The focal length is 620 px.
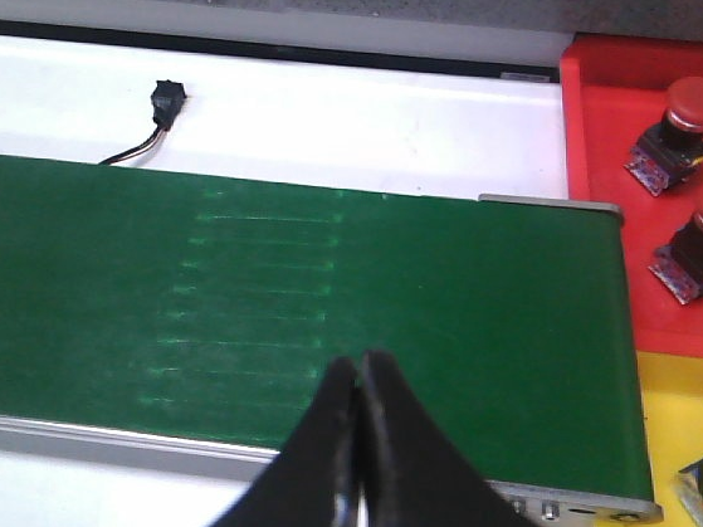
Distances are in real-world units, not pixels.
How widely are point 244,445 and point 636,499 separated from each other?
16.7 centimetres

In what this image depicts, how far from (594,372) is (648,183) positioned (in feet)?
0.608

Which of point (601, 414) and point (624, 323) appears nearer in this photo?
point (601, 414)

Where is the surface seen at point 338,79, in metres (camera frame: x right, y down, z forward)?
(-0.010, -0.147, 0.489)

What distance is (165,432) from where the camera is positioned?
11.10 inches

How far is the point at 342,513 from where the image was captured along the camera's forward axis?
0.069 metres

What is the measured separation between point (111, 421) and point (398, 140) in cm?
27.6

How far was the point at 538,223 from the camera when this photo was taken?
0.333 metres

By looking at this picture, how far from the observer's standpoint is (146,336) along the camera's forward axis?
0.305m

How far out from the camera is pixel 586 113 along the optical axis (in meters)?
0.460

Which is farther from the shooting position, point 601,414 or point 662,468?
point 662,468

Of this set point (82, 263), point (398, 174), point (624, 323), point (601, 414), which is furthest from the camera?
point (398, 174)

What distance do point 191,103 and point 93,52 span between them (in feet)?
0.351

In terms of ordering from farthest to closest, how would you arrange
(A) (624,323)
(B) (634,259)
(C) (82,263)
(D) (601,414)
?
(B) (634,259), (C) (82,263), (A) (624,323), (D) (601,414)

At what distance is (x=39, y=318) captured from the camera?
311 millimetres

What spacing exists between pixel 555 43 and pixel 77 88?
1.216 ft

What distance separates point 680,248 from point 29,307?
355 mm

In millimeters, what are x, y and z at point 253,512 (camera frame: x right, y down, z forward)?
(-11, 27, 70)

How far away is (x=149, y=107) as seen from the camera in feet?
1.573

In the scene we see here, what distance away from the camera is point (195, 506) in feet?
1.086

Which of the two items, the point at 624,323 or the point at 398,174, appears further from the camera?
the point at 398,174

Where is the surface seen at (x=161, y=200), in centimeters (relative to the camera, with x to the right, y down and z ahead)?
(-10.6, -3.5, 34.6)

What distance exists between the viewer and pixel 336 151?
1.485ft
